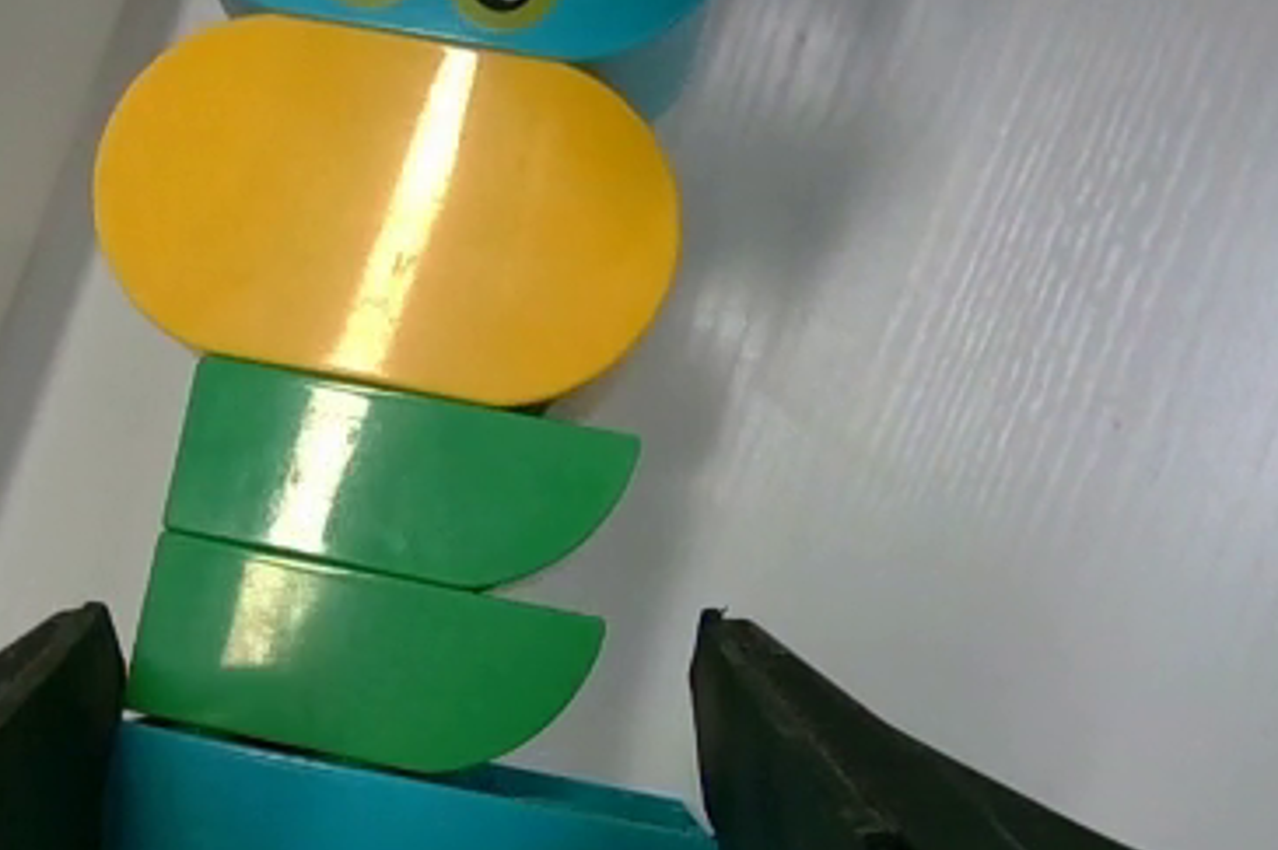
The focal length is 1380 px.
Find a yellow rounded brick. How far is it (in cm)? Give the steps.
Location: (362, 204)
Edge pixels: (99, 154), (673, 262)
Size in the image = sqrt((673 - 99)^2 + (262 - 154)^2) = 584 px
Physical size: about 6.1 cm
Depth = focal length * physical size / size in the image = 1380 * 6.1 / 584 = 14.4 cm
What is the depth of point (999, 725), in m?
0.23
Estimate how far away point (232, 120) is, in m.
0.14
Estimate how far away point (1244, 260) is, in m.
0.23
